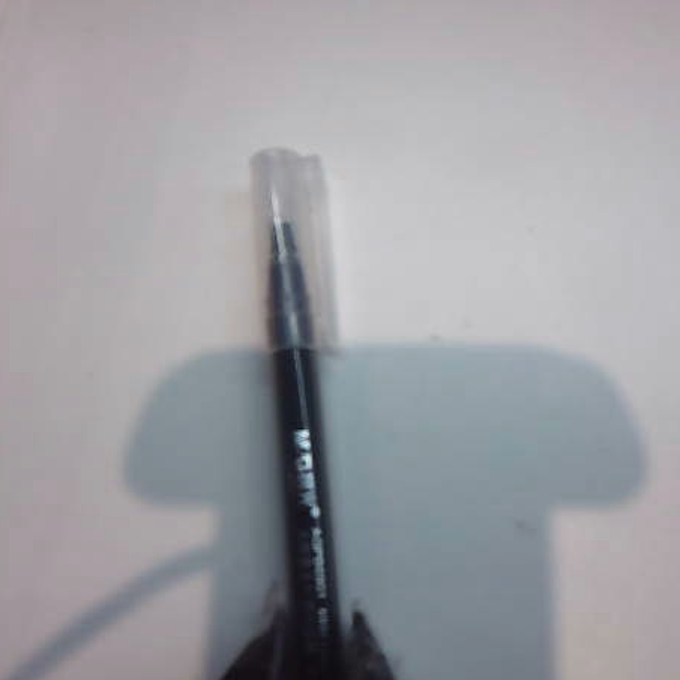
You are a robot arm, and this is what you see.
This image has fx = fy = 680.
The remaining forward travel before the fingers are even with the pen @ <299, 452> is 24 mm.
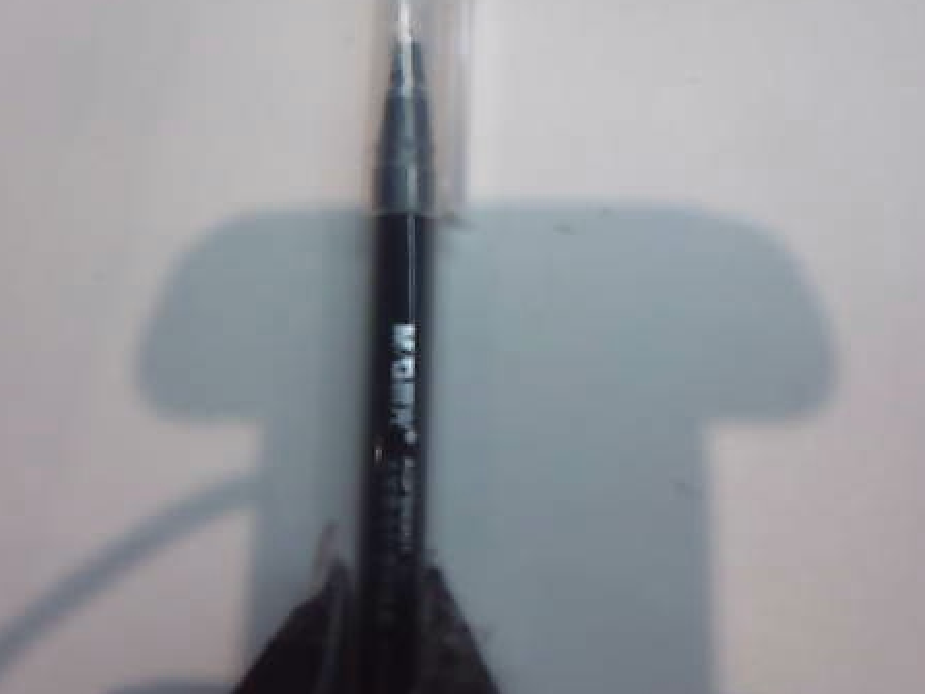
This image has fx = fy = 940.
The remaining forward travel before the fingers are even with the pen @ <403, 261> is 33 mm.
